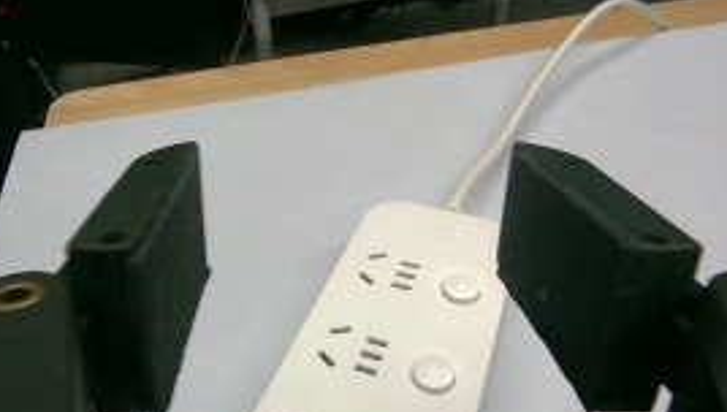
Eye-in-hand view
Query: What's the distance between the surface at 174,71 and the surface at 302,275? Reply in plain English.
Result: It comes to 190.1 cm.
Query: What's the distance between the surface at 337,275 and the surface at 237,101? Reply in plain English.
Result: It comes to 23.5 cm.
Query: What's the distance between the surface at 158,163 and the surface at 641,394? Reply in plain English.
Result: It comes to 8.4 cm.
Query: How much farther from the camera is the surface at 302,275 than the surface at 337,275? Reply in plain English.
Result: The gap is 4.3 cm.
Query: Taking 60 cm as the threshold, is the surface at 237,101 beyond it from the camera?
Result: no
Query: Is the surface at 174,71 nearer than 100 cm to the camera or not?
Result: no
